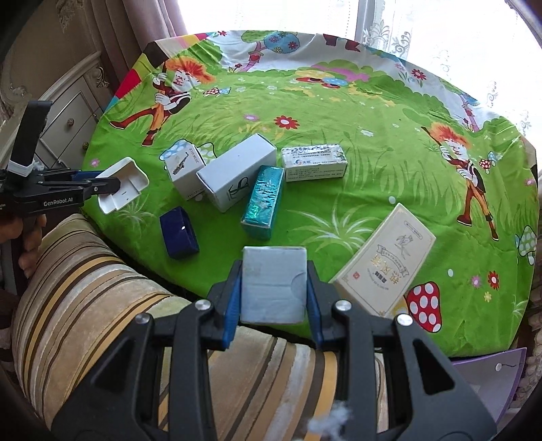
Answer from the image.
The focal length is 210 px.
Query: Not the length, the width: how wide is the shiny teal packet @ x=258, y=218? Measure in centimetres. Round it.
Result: 3 centimetres
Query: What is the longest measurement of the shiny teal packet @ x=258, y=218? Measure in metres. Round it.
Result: 0.08 metres
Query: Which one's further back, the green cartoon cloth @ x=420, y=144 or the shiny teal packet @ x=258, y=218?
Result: The green cartoon cloth
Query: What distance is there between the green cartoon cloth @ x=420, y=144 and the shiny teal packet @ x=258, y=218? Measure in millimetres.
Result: 301 millimetres
